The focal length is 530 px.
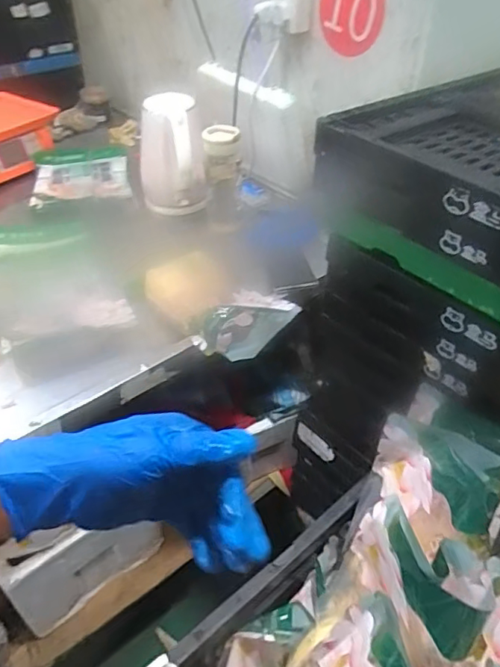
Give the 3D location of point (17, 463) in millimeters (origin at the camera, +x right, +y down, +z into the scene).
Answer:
(-141, 78, 322)

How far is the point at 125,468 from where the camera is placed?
1.026 feet

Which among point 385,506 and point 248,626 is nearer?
point 385,506

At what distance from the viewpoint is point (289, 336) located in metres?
1.194

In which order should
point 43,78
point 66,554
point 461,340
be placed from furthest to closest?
point 43,78 → point 66,554 → point 461,340

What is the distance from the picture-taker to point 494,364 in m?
0.539

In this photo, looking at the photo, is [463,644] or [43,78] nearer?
[463,644]

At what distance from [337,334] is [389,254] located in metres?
0.165

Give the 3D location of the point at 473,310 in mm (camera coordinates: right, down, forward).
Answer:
(216, -23, 512)

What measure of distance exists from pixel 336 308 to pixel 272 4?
2.315 ft

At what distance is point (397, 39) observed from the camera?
88.7 cm

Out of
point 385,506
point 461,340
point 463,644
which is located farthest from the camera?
point 461,340

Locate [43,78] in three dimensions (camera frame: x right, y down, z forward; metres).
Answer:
(-0.802, -0.992, 2.011)

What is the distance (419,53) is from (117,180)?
74.7 cm

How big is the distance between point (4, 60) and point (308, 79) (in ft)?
5.105

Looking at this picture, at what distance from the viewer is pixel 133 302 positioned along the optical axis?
2.878 ft

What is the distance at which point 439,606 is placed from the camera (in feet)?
1.249

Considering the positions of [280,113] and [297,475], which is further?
[280,113]

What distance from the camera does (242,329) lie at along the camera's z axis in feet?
2.673

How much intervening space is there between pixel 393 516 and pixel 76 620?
870 millimetres

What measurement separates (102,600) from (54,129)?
52.70 inches

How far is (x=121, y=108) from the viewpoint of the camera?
178.8 cm

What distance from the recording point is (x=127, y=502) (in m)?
0.325
